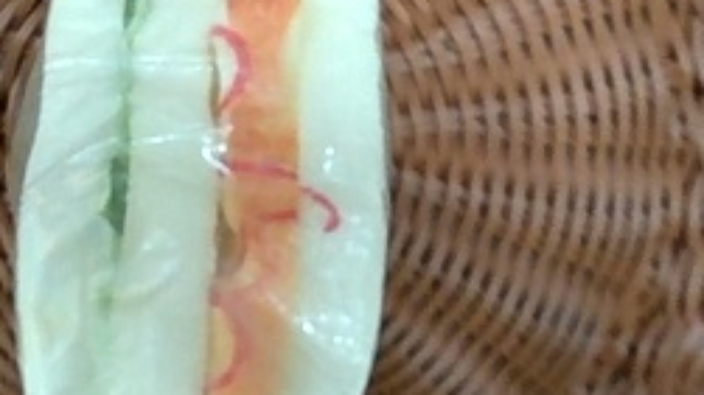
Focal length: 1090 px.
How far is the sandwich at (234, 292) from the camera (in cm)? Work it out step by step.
Actual size: about 4.9 cm
Edges: (15, 292), (382, 292)
Size in the image = 382 - 15 = 367 px
Distance = focal length * actual size / size in the image = 1090 * 4.9 / 367 = 14.6 cm
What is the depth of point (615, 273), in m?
0.247
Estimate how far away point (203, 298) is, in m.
0.141
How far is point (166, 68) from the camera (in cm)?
15.2
